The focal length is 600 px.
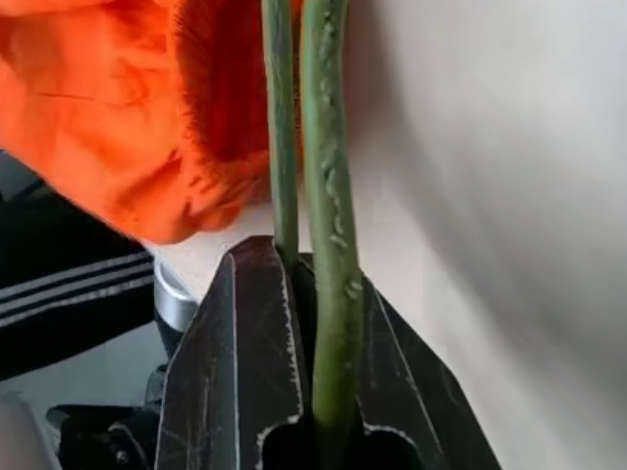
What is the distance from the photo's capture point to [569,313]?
0.11 m

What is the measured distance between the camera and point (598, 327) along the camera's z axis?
0.348 ft

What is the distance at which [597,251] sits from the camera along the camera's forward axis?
10.3 cm

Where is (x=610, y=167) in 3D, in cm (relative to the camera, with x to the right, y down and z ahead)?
(4.6, -1.1, 9.9)

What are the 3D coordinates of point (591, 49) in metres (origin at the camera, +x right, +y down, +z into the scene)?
(0.043, -0.029, 0.097)

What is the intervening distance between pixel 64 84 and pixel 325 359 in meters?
0.21

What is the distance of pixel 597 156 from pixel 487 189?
20 mm

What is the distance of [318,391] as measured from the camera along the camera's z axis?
6.2 cm

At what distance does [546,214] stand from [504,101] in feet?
0.07

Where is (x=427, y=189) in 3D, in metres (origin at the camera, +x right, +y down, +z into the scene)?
(0.023, -0.009, 0.125)

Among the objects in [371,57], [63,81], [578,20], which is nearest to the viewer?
[578,20]

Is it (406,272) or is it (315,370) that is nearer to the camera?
(315,370)

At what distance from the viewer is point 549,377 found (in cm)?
11.4

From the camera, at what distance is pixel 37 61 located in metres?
0.25

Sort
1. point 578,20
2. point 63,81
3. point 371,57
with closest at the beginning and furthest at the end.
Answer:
1. point 578,20
2. point 371,57
3. point 63,81

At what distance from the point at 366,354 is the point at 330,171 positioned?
0.02m

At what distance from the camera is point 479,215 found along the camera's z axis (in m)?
0.12

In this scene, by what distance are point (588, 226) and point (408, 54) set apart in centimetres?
4.7

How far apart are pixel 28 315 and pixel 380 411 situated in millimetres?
752

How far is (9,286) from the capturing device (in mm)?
729

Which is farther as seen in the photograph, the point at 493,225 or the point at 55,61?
the point at 55,61

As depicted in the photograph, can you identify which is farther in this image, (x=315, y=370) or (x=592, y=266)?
(x=592, y=266)

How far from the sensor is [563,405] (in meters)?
0.11
